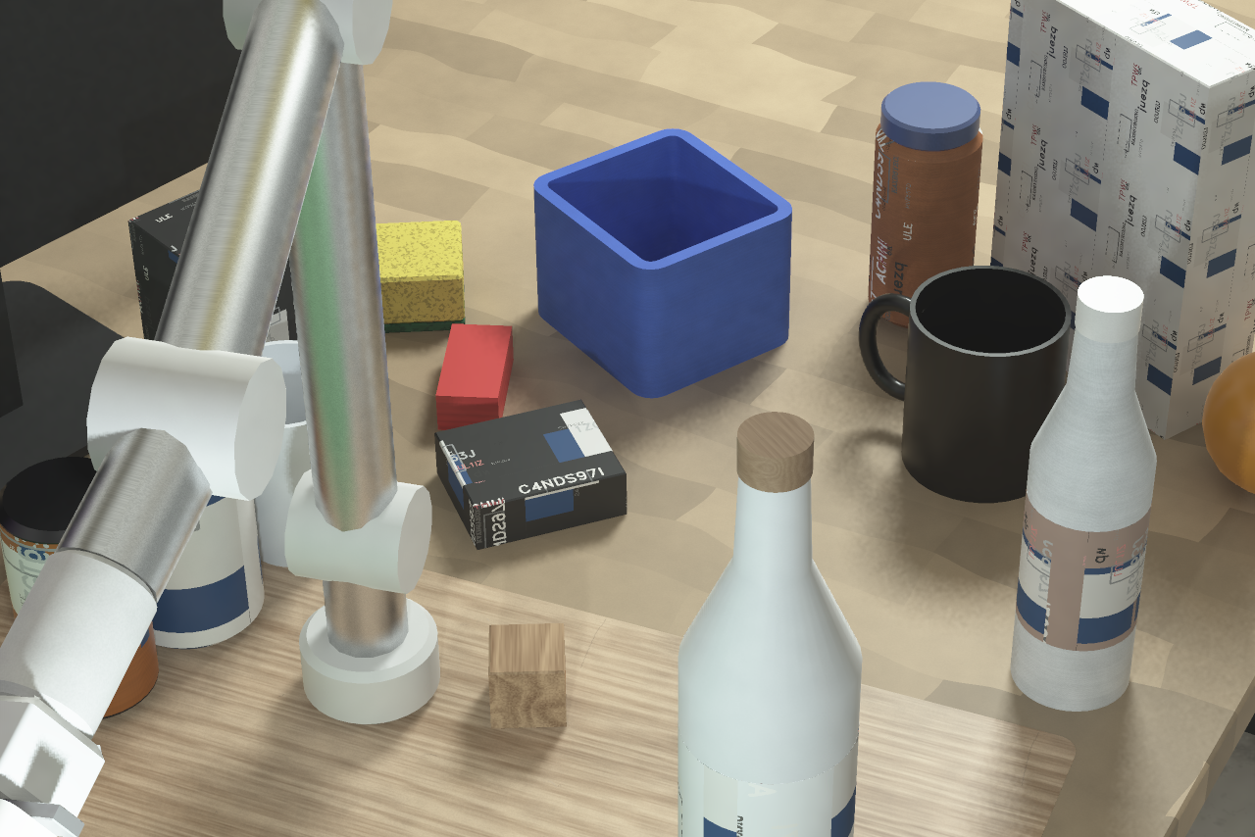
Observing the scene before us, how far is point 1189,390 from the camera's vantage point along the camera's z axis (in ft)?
5.248

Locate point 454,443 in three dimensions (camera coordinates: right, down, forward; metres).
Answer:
(-0.094, 0.014, 1.567)

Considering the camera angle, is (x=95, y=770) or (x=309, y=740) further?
(x=309, y=740)

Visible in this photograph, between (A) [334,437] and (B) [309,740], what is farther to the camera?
(B) [309,740]

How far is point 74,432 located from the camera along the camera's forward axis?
1611 millimetres

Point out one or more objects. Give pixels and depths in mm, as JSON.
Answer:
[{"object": "mug", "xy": [971, 392], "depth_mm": 1525}, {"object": "bottle", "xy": [1086, 515], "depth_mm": 1358}]

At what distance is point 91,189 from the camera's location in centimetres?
164.0

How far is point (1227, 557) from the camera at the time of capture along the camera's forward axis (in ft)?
5.012

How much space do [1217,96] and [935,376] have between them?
207mm

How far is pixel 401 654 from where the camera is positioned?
4.657ft

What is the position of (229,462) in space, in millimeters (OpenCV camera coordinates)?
(-143, 16, 1032)

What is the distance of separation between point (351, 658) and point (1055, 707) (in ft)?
1.151

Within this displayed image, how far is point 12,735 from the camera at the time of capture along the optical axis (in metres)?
0.967

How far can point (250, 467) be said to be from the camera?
104.9 centimetres

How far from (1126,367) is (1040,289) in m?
0.243

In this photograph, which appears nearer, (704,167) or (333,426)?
(333,426)

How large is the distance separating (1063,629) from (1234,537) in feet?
0.599

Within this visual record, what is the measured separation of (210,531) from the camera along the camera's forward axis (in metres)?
1.431
